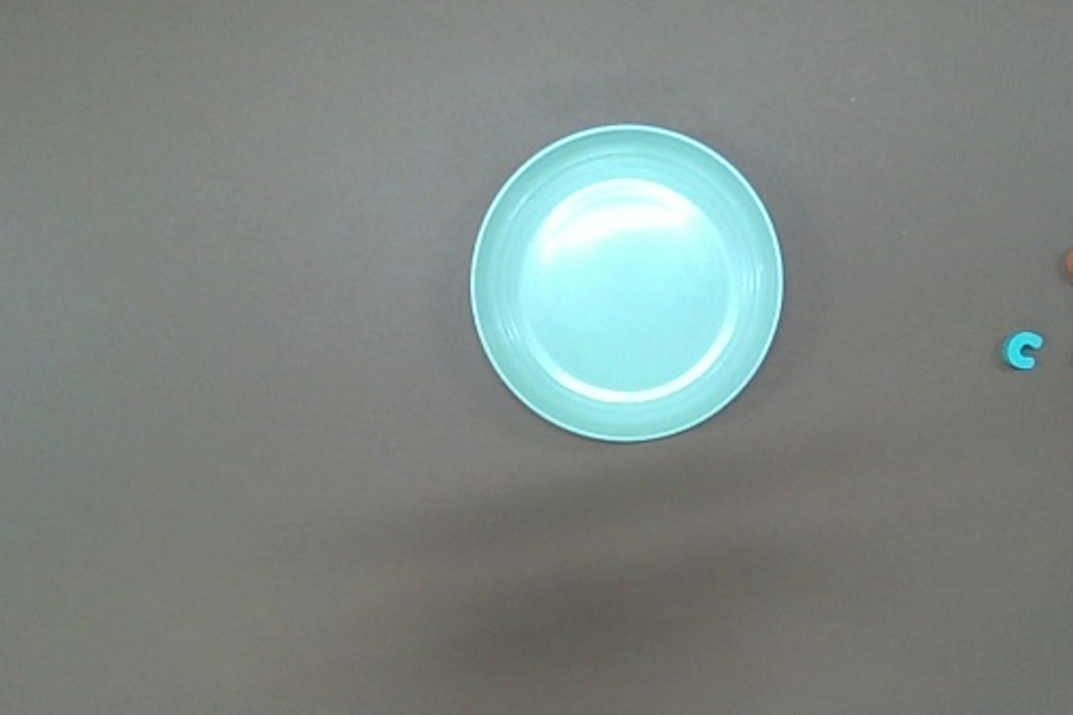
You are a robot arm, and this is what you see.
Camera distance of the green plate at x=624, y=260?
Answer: 535 mm
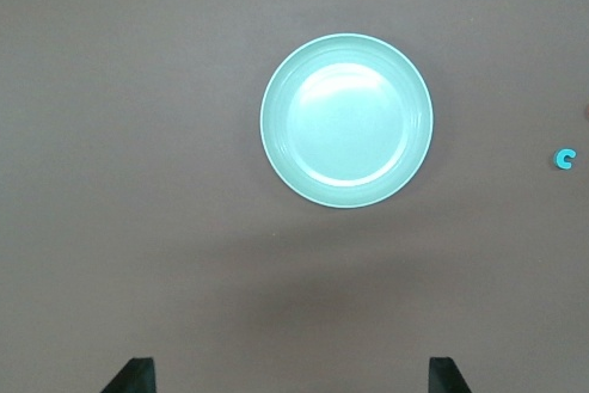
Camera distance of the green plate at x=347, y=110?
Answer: 543 mm
